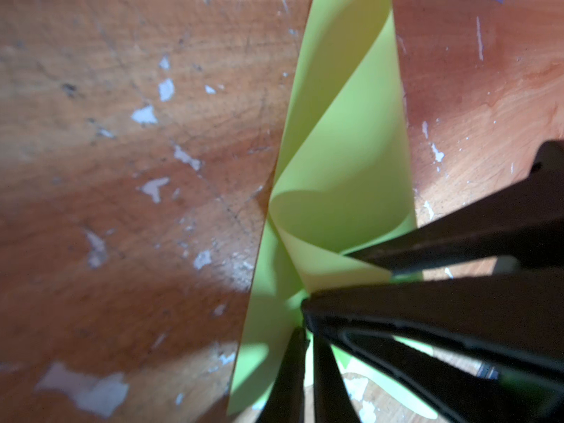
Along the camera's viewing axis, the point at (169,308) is 0.071 m out.
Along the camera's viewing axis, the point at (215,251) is 0.075 m out.
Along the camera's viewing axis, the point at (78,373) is 0.062 m out.
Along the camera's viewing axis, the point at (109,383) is 0.066 m out.
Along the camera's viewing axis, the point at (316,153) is 0.084 m out.
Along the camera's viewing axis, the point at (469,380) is 0.070 m out.
